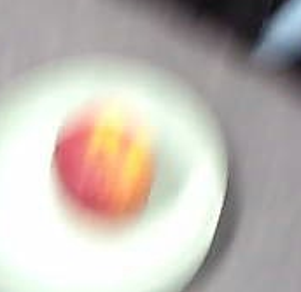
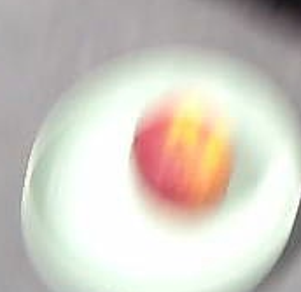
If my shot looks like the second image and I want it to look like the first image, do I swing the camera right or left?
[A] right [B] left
[A] right
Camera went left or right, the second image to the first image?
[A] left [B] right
[B] right
